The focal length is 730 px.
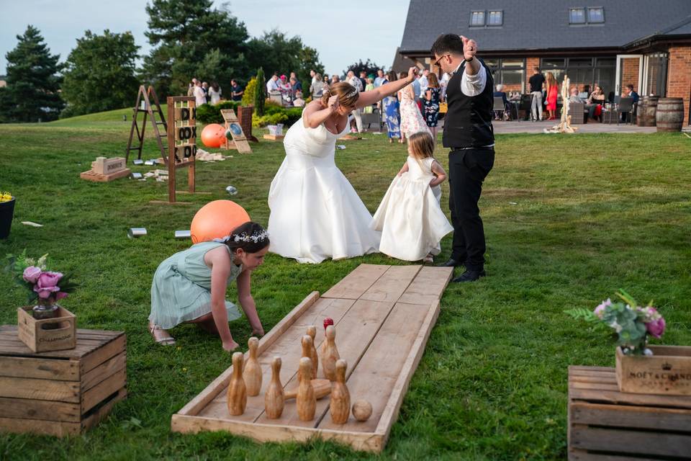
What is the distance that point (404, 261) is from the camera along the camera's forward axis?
7.88 metres

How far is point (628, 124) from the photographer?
2609 cm

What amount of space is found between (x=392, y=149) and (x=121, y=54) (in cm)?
5391

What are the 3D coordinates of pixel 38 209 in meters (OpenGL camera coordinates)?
(-4.57, 0.32, -10.90)

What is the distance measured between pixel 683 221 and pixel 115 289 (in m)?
7.34

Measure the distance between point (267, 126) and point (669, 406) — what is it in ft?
78.4

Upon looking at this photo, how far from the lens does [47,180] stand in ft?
44.6

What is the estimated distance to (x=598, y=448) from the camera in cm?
319

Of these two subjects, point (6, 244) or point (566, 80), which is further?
point (566, 80)

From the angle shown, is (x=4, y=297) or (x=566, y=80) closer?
(x=4, y=297)

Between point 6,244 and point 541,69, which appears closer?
point 6,244

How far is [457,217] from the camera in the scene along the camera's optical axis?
23.9 ft

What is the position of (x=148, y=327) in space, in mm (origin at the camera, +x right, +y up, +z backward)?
(-1525, -750, -5676)

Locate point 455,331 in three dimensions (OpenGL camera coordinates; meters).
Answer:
(0.82, -0.75, -5.45)

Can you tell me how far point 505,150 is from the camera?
18.5 m

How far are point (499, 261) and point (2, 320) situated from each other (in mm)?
4791

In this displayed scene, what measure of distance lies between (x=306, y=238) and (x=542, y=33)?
102 feet

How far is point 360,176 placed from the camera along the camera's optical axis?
577 inches

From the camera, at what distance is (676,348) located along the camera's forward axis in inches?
131

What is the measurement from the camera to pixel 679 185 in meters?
12.8

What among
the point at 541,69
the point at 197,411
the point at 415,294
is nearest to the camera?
the point at 197,411

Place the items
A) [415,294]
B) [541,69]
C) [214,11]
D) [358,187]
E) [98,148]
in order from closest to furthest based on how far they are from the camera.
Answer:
1. [415,294]
2. [358,187]
3. [98,148]
4. [541,69]
5. [214,11]

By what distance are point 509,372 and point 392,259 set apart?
3431mm
